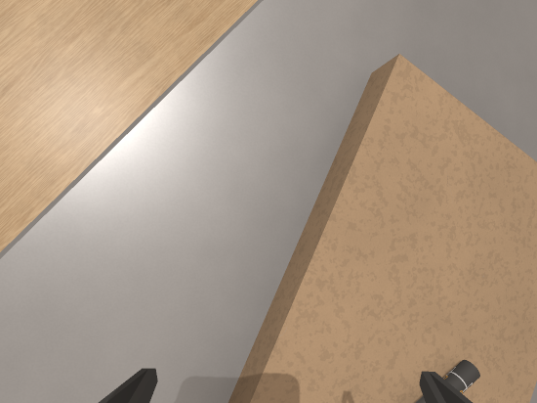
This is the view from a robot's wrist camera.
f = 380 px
In which direction and by how much should the end effector translate sideways to align with the box @ 393,304? 48 millimeters right
Determine the axial distance between the fingertips and the box @ 393,304. 78 millimeters
Tell me how much farther the gripper must advance to line up with point 238,352. 68 millimeters
how far forward along the approach axis is point 434,357 relative to the finger tips 76 millimeters
I'm aiming for point 238,352: left or right from here? left
left/right distance from the fingertips to point 434,357 70 millimeters right
